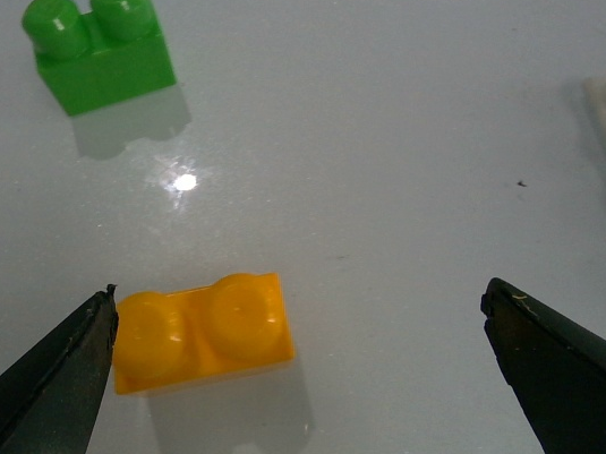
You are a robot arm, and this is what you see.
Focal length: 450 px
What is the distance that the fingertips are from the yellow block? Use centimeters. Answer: ~5.8 cm
